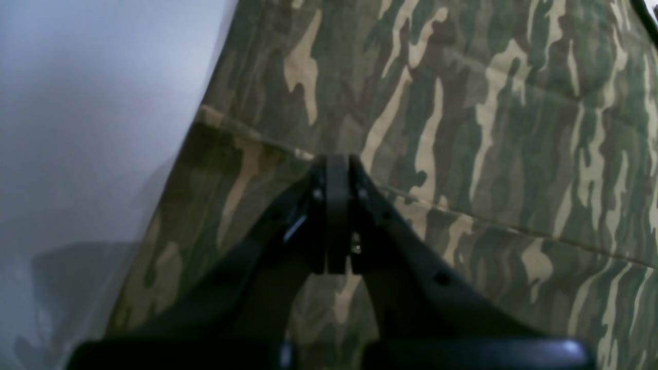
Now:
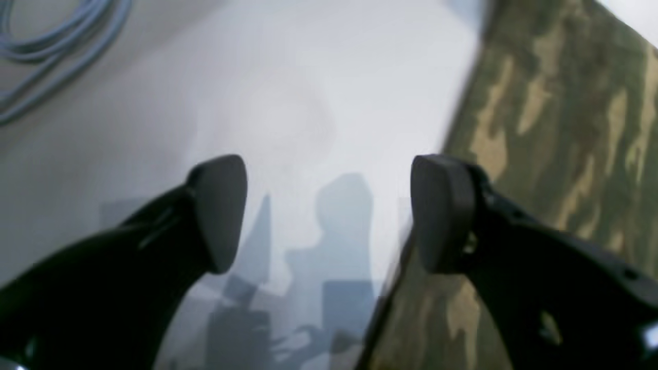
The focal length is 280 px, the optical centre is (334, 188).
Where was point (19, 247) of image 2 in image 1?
out of view
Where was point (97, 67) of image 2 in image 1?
out of view
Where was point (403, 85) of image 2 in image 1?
out of view
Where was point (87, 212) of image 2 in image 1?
out of view
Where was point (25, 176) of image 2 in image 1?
out of view
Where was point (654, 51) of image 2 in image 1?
out of view
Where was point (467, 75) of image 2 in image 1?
out of view
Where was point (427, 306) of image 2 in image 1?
[266, 56]
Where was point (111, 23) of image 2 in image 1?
out of view
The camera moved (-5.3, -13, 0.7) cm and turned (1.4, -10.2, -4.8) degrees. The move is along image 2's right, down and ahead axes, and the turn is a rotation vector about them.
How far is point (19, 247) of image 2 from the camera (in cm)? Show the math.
In image 1: out of view, so can't triangulate
Estimated depth ≈ 14.0 cm
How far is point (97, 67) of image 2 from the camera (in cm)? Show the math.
In image 1: out of view, so can't triangulate
Estimated depth ≈ 15.2 cm
